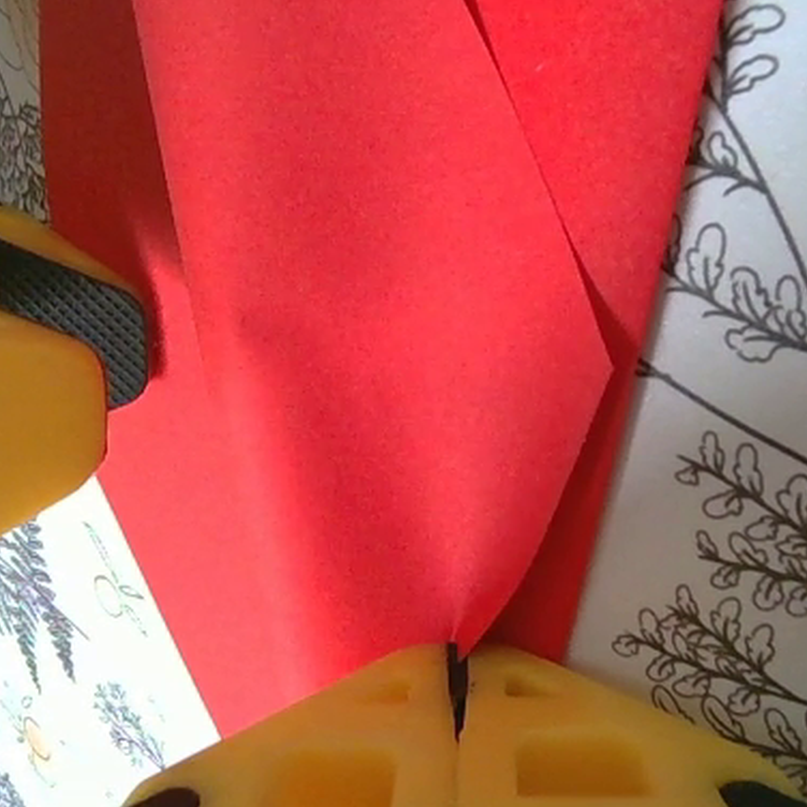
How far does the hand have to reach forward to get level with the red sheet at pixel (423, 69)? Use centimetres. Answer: Roughly 0.9 centimetres.
